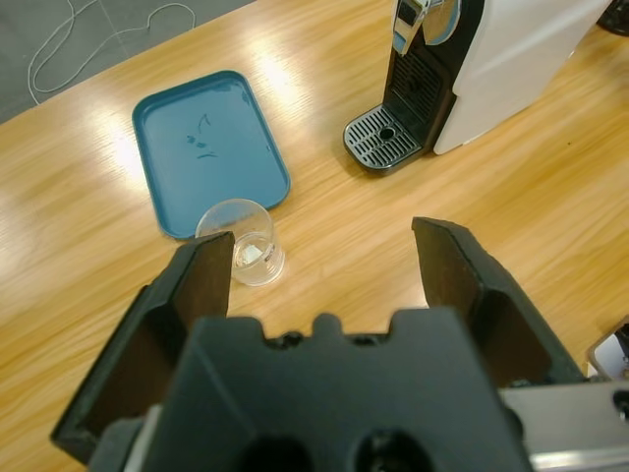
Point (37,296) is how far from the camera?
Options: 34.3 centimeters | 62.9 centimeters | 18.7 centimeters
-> 34.3 centimeters
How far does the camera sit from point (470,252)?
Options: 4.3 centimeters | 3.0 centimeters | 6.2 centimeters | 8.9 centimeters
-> 8.9 centimeters
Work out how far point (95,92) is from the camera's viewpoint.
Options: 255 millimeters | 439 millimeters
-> 439 millimeters
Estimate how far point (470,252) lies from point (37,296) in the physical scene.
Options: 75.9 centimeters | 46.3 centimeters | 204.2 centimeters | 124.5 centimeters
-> 46.3 centimeters
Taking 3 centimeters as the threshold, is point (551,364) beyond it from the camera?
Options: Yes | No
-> Yes
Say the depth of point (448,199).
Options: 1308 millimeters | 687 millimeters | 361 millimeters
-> 361 millimeters
